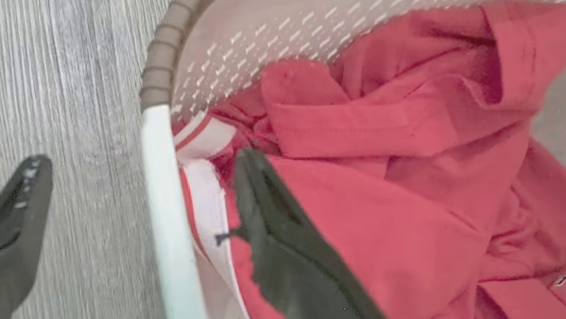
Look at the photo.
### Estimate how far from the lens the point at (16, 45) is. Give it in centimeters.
27.4

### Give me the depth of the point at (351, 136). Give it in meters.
0.269

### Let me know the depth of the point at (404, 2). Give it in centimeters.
26.9

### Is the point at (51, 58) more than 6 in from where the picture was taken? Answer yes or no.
yes

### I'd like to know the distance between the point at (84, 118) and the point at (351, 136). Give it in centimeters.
16.4

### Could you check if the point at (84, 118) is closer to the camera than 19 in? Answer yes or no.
yes

